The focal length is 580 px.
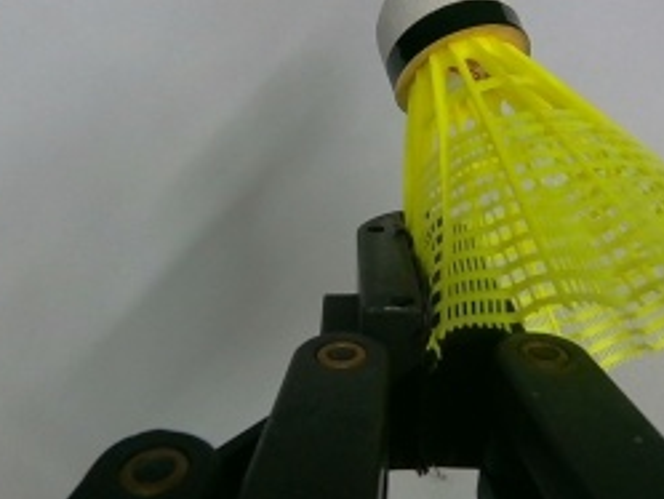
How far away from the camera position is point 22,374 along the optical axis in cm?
19.2

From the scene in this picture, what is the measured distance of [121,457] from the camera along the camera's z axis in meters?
0.060

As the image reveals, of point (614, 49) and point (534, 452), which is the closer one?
point (534, 452)

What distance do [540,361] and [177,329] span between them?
0.468 feet

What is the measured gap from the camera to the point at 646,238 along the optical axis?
83 mm

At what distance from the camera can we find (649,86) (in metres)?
0.198

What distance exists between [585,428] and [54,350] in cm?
17.7

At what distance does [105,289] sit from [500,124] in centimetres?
14.8

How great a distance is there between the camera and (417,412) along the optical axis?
8.4 cm

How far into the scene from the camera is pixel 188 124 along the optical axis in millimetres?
197

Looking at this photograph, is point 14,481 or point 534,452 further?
point 14,481

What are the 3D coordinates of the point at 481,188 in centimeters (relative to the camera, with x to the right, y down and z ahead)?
(2.3, -1.0, 8.9)

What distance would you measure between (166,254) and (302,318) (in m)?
0.050

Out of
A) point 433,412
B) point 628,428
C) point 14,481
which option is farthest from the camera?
point 14,481

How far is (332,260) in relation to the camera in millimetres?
194

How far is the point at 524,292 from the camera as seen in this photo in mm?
85

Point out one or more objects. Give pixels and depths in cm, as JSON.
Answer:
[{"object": "shuttlecock", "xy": [548, 228], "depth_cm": 8.6}]

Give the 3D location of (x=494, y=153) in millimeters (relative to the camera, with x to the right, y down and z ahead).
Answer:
(25, -15, 89)
